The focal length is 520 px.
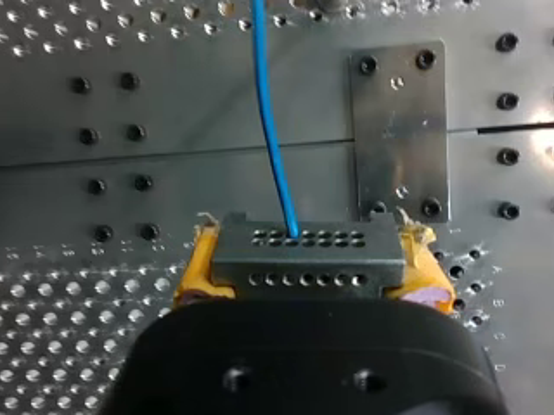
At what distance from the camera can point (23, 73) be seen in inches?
12.88

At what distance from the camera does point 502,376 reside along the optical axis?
0.300 metres

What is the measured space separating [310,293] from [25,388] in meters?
0.324

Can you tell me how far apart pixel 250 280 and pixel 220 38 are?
0.713 ft

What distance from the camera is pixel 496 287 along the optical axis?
0.293 m

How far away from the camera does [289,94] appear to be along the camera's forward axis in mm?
298

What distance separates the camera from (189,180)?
0.318 meters

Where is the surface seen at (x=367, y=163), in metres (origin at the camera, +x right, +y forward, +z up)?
(0.052, 0.292, 0.025)

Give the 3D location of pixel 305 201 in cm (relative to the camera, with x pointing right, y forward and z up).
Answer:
(1.7, 30.6, 0.4)

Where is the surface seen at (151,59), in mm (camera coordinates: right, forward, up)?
(-73, 310, 87)

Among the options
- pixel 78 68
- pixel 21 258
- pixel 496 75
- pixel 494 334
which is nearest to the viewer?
pixel 496 75

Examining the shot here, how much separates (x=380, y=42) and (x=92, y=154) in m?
0.185

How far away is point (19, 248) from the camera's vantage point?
1.140 feet

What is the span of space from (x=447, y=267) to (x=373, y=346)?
9.26 inches

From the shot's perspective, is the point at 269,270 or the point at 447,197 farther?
the point at 447,197

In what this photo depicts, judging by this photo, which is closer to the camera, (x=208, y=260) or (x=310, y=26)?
(x=208, y=260)

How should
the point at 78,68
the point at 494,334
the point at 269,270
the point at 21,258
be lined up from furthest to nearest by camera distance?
the point at 21,258 > the point at 78,68 > the point at 494,334 > the point at 269,270

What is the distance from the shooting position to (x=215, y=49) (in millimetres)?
302

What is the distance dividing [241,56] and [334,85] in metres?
0.056

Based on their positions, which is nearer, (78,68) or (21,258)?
(78,68)

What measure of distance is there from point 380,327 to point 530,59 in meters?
0.244

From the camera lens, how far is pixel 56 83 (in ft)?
1.063

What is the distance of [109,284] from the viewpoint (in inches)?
13.38
